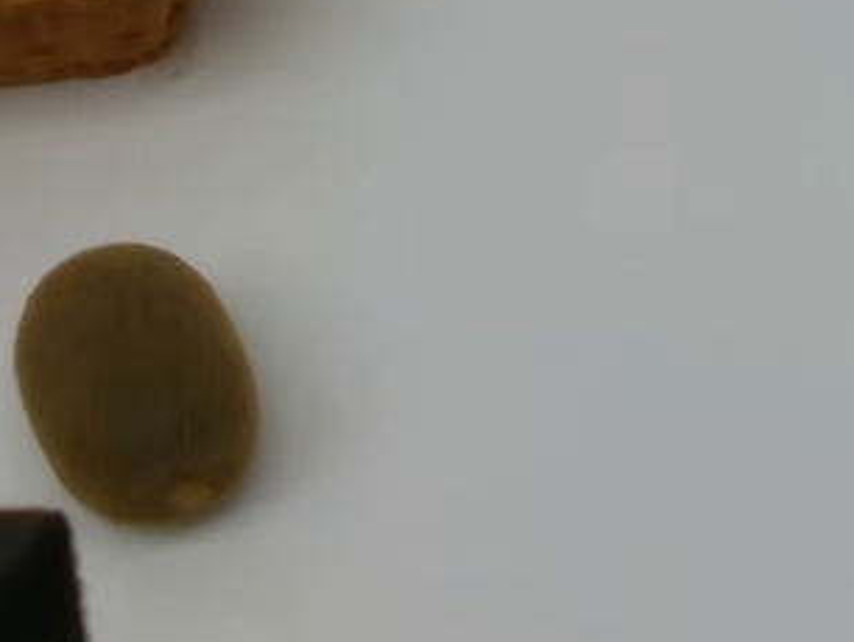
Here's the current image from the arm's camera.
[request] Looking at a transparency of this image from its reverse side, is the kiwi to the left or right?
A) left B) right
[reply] B) right
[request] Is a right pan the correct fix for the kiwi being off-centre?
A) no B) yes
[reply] A) no
